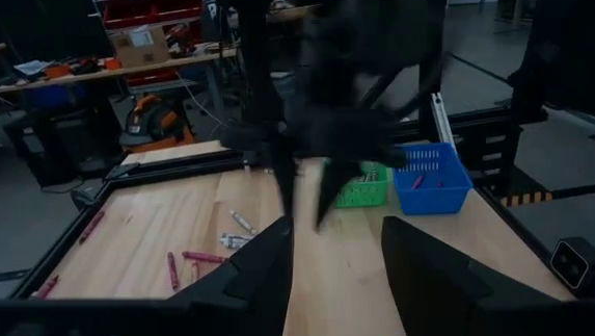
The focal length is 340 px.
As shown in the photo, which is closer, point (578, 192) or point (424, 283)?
point (424, 283)

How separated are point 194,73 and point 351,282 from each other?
319.3 centimetres

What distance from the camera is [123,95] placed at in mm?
3686

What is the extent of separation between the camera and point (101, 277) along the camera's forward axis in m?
0.529

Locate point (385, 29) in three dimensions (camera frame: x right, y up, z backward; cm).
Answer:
(5.9, 9.3, -22.4)

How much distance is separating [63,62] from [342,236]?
10.175 feet

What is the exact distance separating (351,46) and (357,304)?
1.019ft

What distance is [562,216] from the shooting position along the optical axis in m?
1.568

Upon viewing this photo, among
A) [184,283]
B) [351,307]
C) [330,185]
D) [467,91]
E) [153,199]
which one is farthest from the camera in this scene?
[467,91]

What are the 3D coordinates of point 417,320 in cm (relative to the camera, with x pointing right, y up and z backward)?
(2.9, -3.7, -7.9)

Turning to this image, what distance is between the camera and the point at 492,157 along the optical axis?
0.765m

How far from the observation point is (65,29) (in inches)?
147.13

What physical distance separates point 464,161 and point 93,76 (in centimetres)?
267.8

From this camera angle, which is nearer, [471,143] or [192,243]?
[192,243]

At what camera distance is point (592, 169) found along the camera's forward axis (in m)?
1.831

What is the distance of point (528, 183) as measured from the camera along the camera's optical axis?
176.2cm

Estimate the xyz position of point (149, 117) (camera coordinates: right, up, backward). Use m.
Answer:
(-0.933, 0.319, -2.164)

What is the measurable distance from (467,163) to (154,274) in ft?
2.267

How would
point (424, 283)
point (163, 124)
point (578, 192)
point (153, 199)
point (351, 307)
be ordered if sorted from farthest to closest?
point (163, 124) > point (578, 192) > point (153, 199) > point (351, 307) > point (424, 283)

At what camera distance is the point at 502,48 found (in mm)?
3913

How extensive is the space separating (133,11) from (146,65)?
1476mm

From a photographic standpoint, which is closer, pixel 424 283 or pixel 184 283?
pixel 424 283

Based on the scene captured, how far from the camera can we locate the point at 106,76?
2546mm
